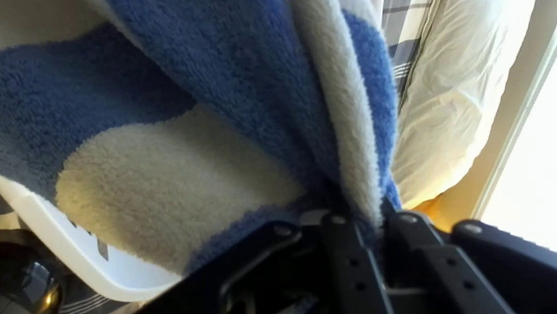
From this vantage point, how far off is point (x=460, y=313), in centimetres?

8.0 centimetres.

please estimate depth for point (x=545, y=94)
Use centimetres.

128.3 centimetres.

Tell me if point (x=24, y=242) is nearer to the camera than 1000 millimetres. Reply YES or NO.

YES.

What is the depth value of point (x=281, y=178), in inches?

5.3 inches.

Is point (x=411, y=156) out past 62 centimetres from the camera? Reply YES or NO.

YES.

